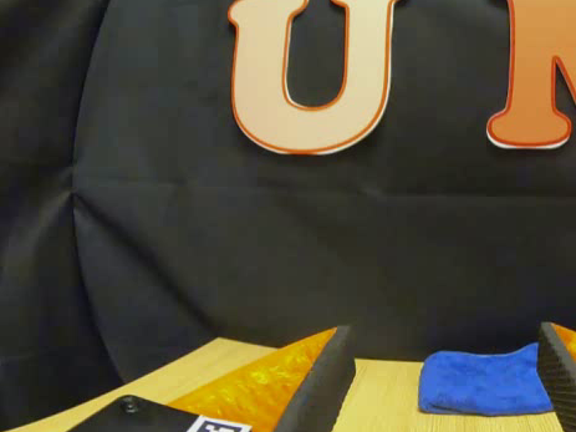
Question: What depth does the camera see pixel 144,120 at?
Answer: 705 mm

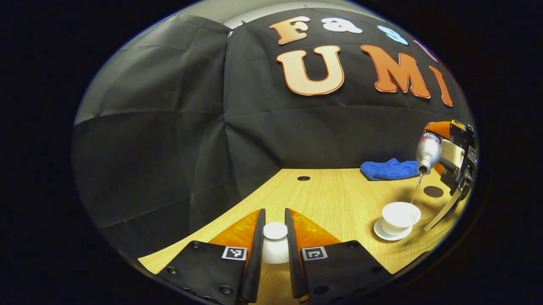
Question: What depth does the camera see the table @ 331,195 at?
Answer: 378 mm

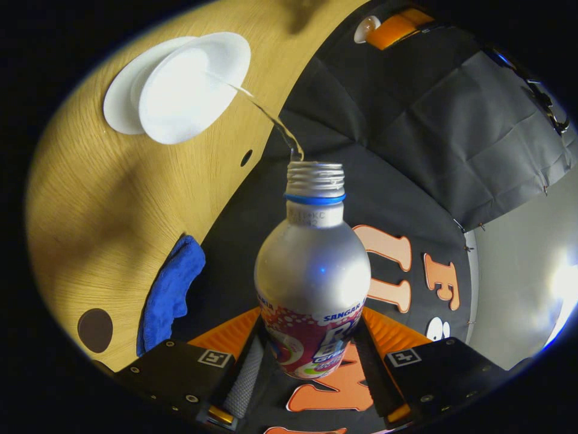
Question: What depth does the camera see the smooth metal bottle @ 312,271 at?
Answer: 71 mm

